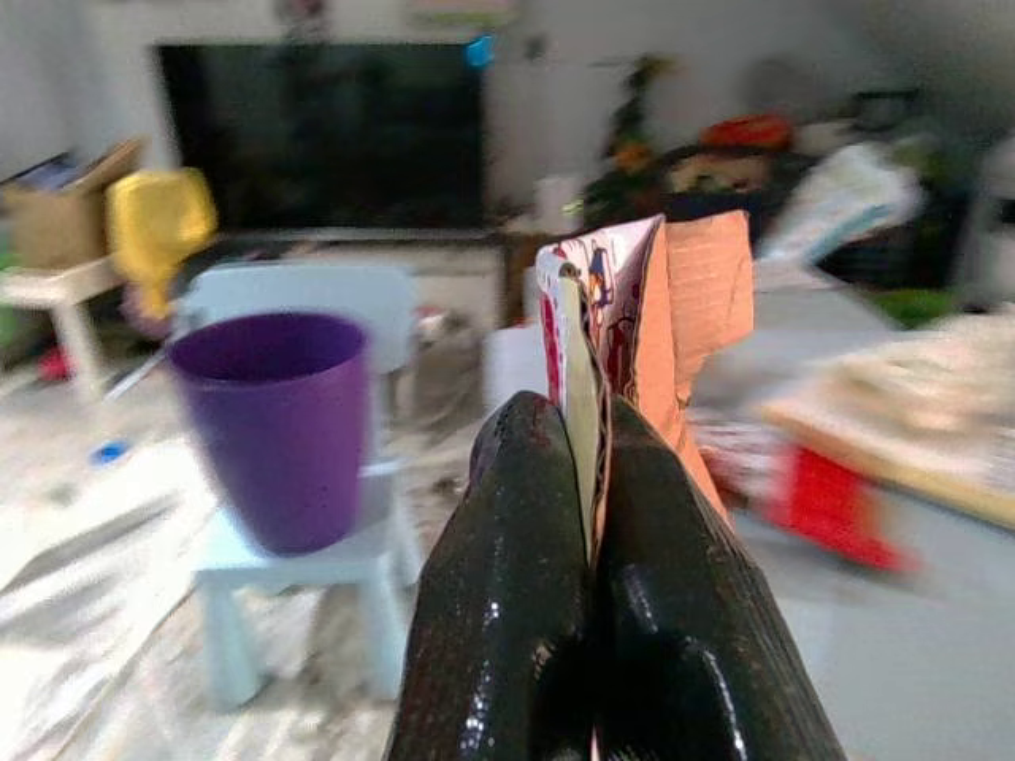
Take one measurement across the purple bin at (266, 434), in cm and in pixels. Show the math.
True size ≈ 21.8 cm
Endpoints: (199, 434), (363, 434)
Apparent size = 363 - 199 = 164 px
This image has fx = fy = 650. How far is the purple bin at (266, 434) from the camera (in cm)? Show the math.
Depth = focal length * true size / apparent size = 650 * 21.8 / 164 = 86.4 cm
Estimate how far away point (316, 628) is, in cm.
118.9
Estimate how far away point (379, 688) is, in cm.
105.4
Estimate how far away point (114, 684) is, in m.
1.092
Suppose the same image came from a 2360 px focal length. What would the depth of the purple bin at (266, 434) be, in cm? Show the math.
Depth = focal length * true size / apparent size = 2360 * 21.8 / 164 = 313.7 cm
